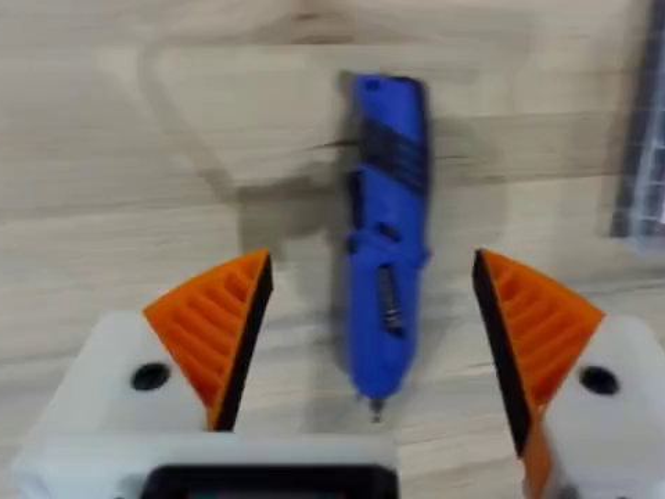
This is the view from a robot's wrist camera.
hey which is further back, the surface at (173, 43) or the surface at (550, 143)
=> The surface at (550, 143).
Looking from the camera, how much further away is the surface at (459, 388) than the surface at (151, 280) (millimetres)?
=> Approximately 55 millimeters.
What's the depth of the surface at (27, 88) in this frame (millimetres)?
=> Approximately 289 millimeters.
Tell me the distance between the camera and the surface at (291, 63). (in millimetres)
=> Approximately 304 millimeters.
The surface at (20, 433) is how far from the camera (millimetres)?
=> Approximately 339 millimeters.
